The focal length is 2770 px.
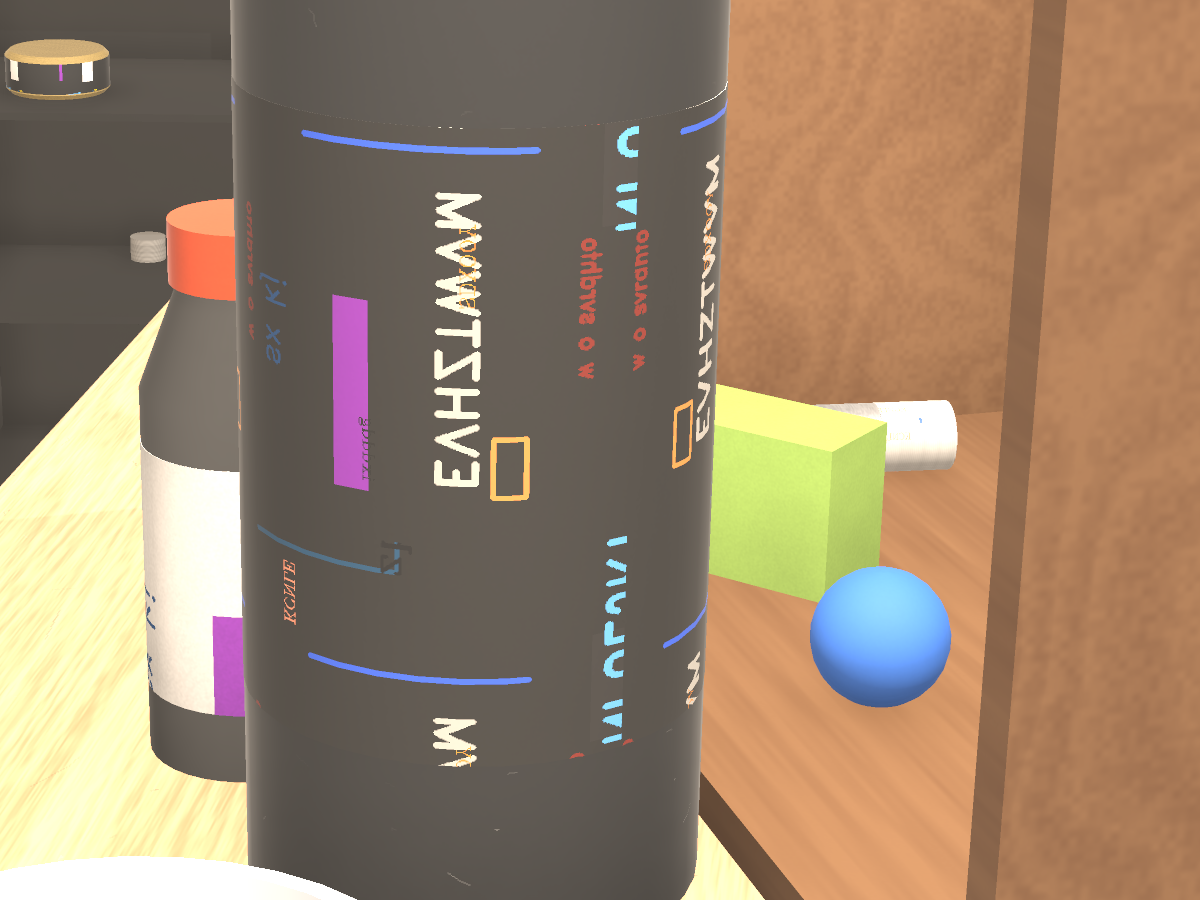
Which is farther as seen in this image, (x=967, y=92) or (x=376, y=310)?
(x=967, y=92)

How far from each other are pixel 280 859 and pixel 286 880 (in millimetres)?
151

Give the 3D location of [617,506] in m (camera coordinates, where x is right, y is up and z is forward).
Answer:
(0.003, -0.010, 0.483)

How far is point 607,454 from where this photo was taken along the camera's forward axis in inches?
18.83

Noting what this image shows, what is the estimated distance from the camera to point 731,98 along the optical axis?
0.725m

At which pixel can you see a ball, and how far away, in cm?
(880,637), 57.4 cm

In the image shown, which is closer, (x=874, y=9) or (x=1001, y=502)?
(x=1001, y=502)

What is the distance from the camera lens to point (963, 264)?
763 mm

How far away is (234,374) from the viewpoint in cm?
54.5

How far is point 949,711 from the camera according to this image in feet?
1.934

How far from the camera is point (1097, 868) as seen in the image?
0.434 metres

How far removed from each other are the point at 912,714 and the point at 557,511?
14.0 cm

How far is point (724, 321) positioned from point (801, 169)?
0.149 ft

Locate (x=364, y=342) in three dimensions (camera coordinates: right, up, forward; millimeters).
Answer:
(-40, 18, 468)

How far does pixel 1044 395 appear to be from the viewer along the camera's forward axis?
40.3cm

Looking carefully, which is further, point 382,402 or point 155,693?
point 155,693

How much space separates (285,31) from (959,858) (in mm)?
201

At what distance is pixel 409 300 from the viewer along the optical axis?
1.519 ft
